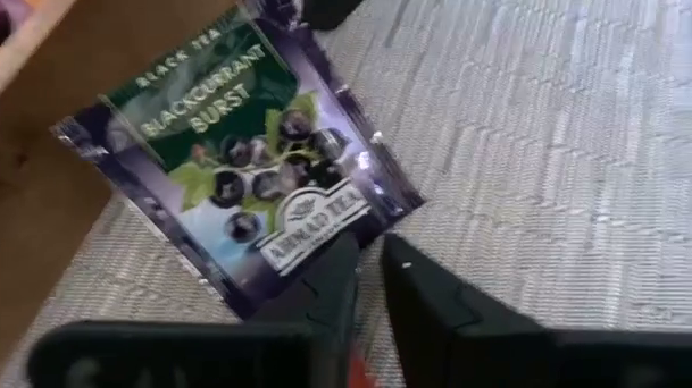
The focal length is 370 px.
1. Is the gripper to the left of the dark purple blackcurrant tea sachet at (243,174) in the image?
No
